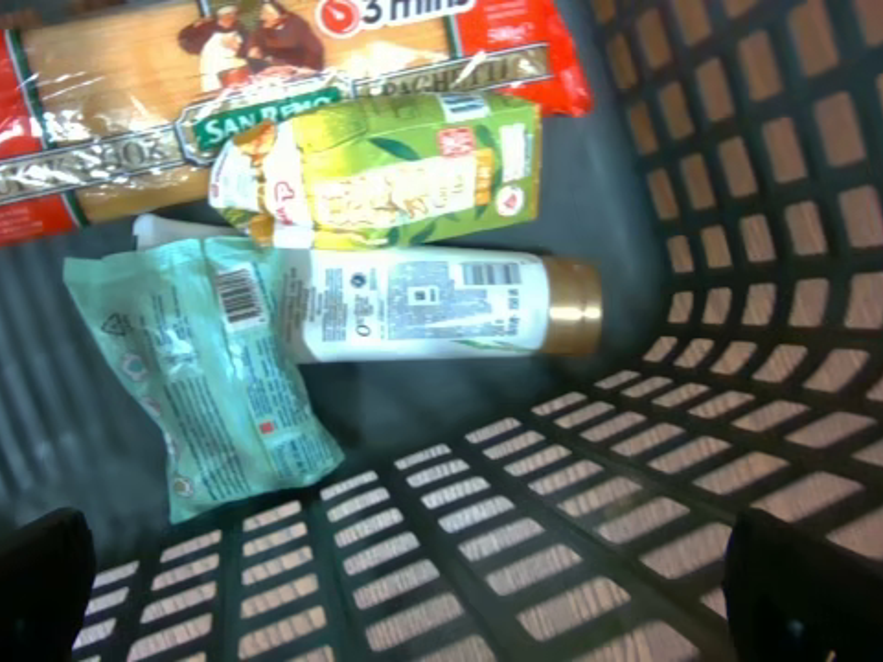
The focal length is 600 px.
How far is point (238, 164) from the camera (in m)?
0.238
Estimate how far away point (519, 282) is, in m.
0.258
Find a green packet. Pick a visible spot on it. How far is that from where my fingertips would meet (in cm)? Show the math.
Where the fingertips would meet: at (391, 543), depth ≈ 9.5 cm
Green packet: at (177, 306), depth ≈ 22.4 cm
Forward = object depth − fingertip depth = 22.4 − 9.5 = 12.9 cm
Right of the fingertips ≈ -8.2 cm
Down from the fingertips ≈ -4.4 cm
Straight-line distance = √(forward² + right² + down²) = √(12.9² + (-8.2)² + (-4.4)²) = 15.9 cm
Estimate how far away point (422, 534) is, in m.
0.199
